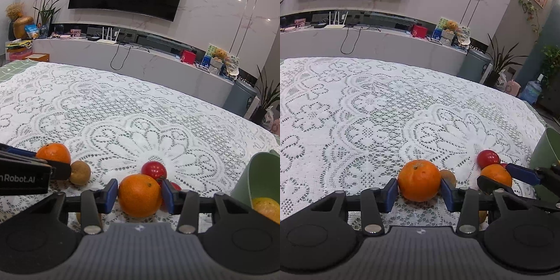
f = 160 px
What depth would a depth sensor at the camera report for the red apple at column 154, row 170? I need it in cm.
Roughly 18.4 cm.
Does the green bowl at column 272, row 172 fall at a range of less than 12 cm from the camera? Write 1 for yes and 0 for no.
0
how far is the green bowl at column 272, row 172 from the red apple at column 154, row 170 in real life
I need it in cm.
Roughly 18.9 cm.
